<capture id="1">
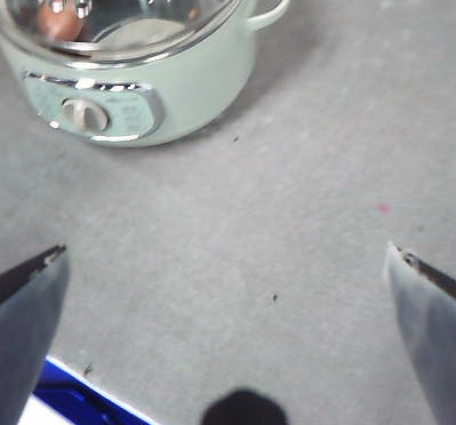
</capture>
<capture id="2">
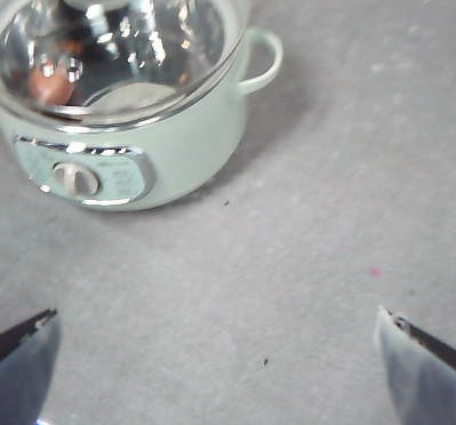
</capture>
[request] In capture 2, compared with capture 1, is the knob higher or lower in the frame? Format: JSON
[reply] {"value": "lower"}
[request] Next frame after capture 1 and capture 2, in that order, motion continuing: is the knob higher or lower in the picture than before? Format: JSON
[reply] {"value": "lower"}
